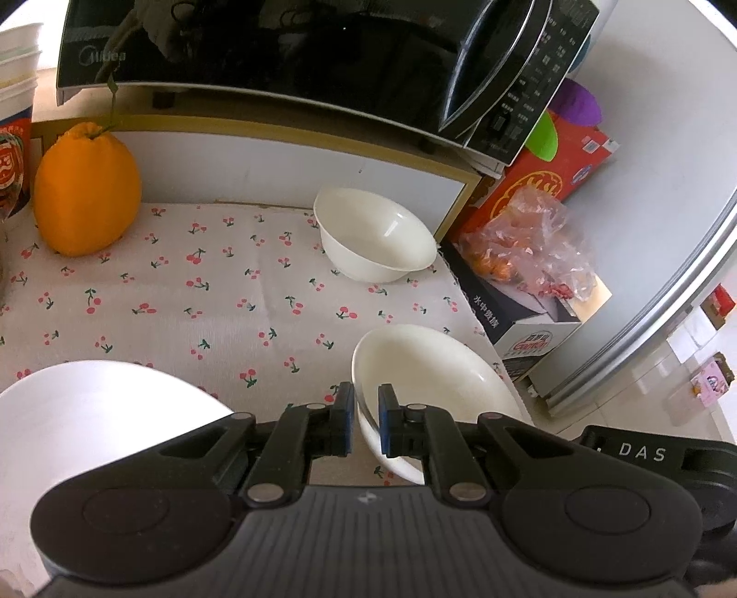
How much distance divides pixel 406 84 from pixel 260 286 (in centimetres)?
21.2

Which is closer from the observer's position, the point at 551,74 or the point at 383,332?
the point at 383,332

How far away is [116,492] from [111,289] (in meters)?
0.202

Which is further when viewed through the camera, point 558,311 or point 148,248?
point 558,311

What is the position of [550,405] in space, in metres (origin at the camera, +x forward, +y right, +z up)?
(0.716, 0.442, -0.225)

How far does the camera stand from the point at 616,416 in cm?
88.4

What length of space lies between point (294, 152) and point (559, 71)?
299 mm

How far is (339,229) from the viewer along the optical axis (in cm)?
32.0

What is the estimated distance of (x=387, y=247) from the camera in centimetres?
33.2

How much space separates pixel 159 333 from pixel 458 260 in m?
0.526

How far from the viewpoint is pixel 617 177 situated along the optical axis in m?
0.537

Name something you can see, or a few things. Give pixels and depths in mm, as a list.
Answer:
- wide white bowl (433, 373): 212 mm
- small bowl (376, 242): 334 mm

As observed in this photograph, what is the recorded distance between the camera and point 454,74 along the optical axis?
0.833 ft

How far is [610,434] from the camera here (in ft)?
0.357

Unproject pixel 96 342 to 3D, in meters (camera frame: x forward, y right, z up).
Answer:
(0.166, -0.170, -0.020)

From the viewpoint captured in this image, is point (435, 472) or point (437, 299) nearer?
point (435, 472)

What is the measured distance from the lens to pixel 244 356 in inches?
8.26

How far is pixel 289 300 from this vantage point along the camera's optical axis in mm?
257
